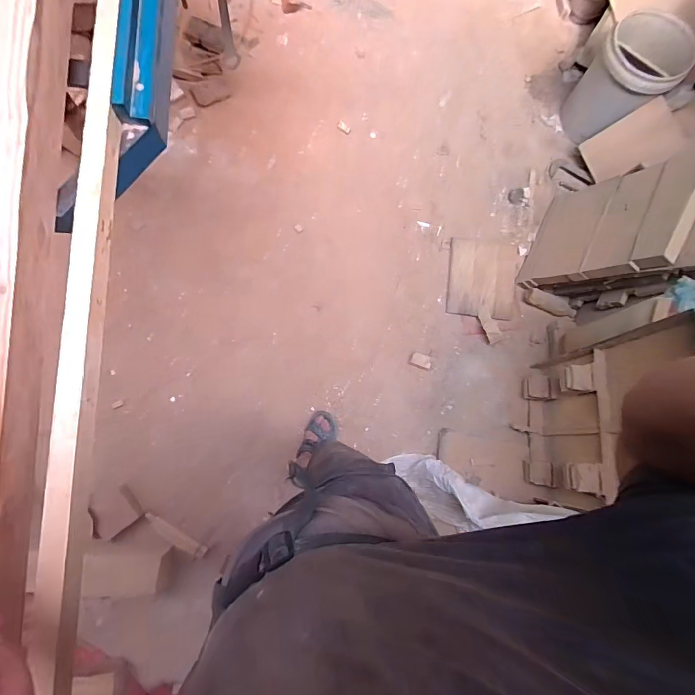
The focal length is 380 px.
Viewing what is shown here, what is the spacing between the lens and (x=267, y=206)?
1.499 m

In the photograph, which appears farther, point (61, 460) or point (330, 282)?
point (330, 282)

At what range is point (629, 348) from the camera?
3.297 ft

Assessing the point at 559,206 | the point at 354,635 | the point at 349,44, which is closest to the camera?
the point at 354,635

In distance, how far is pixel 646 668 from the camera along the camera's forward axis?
0.192 m

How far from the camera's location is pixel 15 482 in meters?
0.556

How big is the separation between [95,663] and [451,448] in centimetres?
131.9

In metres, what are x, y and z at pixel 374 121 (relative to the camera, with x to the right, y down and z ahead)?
(0.114, -0.954, 1.620)

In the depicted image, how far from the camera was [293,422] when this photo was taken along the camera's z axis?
4.625ft

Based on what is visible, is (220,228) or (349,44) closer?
(220,228)

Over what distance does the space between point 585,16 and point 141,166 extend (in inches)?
78.33

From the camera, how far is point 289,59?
5.313 feet

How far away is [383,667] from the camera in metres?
0.217

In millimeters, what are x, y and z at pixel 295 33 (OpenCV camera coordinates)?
(-223, -1351, 1645)

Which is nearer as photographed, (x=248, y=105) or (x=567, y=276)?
(x=567, y=276)

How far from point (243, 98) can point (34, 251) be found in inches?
52.34

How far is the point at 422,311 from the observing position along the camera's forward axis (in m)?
1.537

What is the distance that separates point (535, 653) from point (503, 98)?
2015mm

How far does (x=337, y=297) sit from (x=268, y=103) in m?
0.871

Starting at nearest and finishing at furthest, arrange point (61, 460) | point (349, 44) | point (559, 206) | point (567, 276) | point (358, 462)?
1. point (61, 460)
2. point (358, 462)
3. point (567, 276)
4. point (559, 206)
5. point (349, 44)

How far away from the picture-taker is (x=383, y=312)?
4.995ft

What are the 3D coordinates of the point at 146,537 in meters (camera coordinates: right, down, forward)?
(-0.682, 0.647, 1.301)

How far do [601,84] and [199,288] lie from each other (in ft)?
5.528
